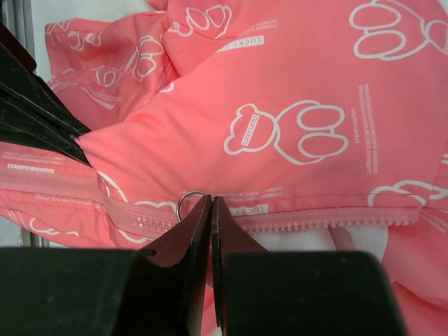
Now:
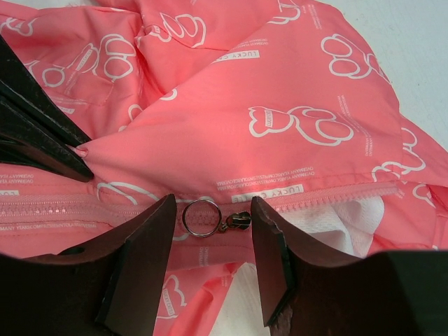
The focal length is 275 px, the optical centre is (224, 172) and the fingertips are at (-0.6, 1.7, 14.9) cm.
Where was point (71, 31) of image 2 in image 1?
[125, 37]
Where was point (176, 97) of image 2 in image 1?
[171, 91]
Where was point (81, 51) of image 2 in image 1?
[130, 54]
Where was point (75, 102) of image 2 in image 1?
[116, 99]
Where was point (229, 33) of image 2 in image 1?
[249, 17]
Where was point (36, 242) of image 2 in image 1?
[64, 213]
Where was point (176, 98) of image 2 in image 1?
[171, 92]
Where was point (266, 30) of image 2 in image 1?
[279, 8]
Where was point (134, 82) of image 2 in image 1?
[155, 79]
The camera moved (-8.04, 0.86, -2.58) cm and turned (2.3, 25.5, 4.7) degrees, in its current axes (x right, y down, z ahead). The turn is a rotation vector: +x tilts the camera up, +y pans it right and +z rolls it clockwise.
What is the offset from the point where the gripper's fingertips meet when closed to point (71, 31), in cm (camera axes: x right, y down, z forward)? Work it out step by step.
Same point in image 1: (125, 37)
Lens distortion: small
Without the rotation = (125, 37) rotated by (-2.3, -25.5, -4.7) degrees = (-65, 24)
Disparity in x = -65 - 71 = -136 px
Pixels from centre = -65 - 224 = -289 px
Depth = (focal length * move right - pixels from centre * move ahead) / disparity = (275 * (-8.04) - (-289) * (-2.58)) / (-136) = (-2211 - 745.62) / (-136) = -2956.62 / (-136) = 21.7 cm
Right of the camera ≈ -12.2 cm
Down from the camera ≈ -11.3 cm
Offset = (right, down, depth) - fingertips = (-12.2, -11.3, 21.7) - (-0.6, 1.7, 14.9) = (-11.6, -13.0, 6.8) cm
Between the fingers? no
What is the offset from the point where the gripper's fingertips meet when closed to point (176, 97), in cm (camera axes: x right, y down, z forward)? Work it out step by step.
Same point in image 1: (171, 91)
Lens distortion: small
Without the rotation = (171, 91) rotated by (-2.3, -25.5, -4.7) degrees = (15, 98)
Disparity in x = 15 - 176 = -161 px
Pixels from centre = 15 - 224 = -209 px
Depth = (focal length * move right - pixels from centre * move ahead) / disparity = (275 * (-8.04) - (-209) * (-2.58)) / (-161) = (-2211 - 539.22) / (-161) = -2750.22 / (-161) = 17.1 cm
Right of the camera = (x - centre x) * depth / focal length = (176 - 224) * 17.1 / 275 = -3.0 cm
Down from the camera = (y - centre y) * depth / focal length = (97 - 172) * 17.1 / 275 = -4.7 cm
Offset = (right, down, depth) - fingertips = (-3.0, -4.7, 17.1) - (-0.6, 1.7, 14.9) = (-2.4, -6.4, 2.2) cm
Between the fingers? no
